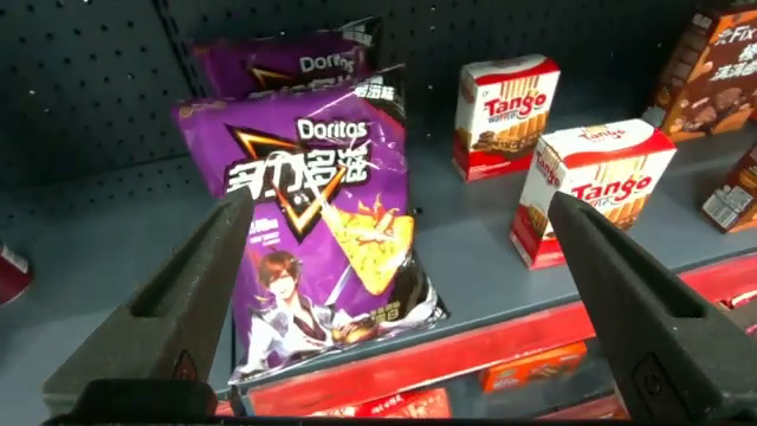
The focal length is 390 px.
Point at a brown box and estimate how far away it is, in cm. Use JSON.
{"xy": [703, 102], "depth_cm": 50.1}
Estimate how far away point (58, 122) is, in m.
0.432
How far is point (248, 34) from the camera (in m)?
0.415
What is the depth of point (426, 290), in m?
0.348
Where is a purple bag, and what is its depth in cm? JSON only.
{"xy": [256, 65], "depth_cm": 38.2}
